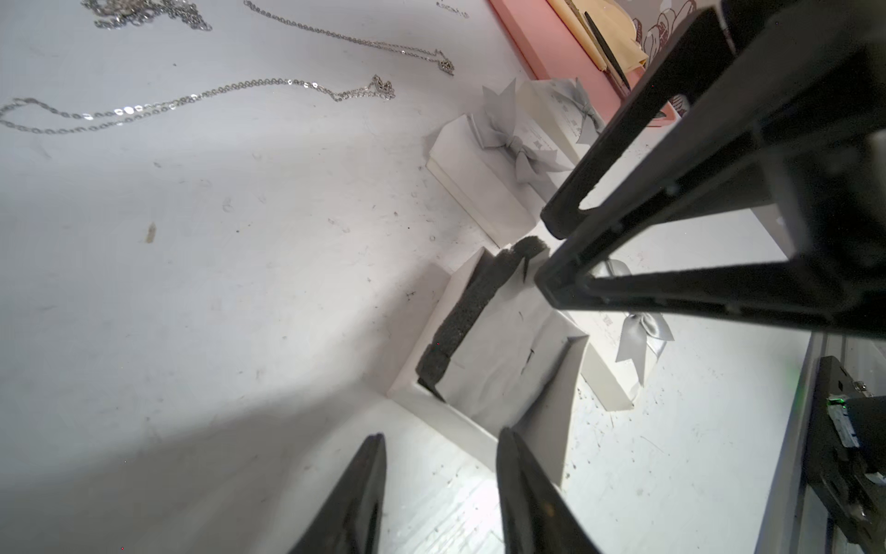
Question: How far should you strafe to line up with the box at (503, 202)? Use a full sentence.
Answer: I need to move sideways to line up with the box at (503, 202), and the move is 3.6 centimeters right.

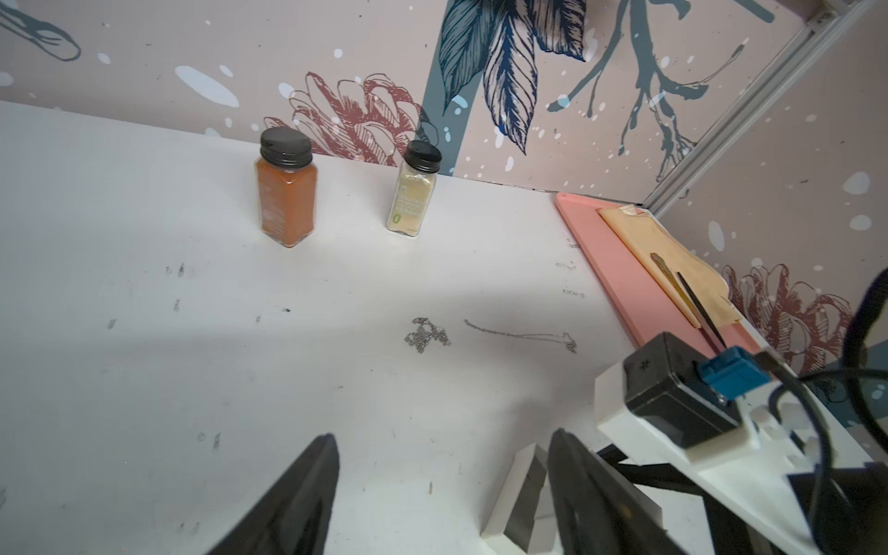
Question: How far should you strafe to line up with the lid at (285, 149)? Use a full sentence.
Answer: I need to move sideways to line up with the lid at (285, 149), and the move is 13.8 centimeters left.

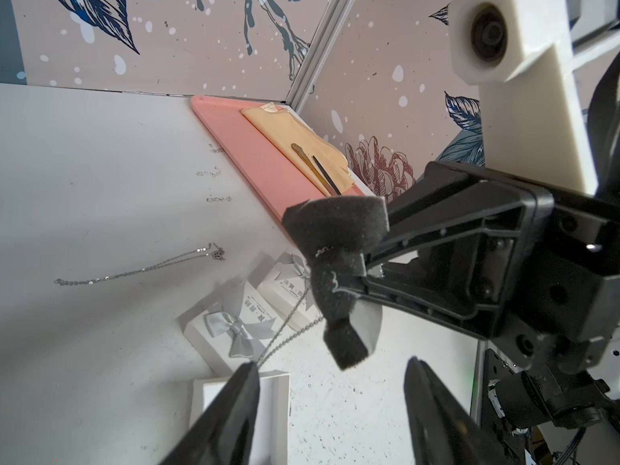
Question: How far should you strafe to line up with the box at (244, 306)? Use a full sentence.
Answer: I need to move sideways to line up with the box at (244, 306), and the move is 9.4 centimeters left.

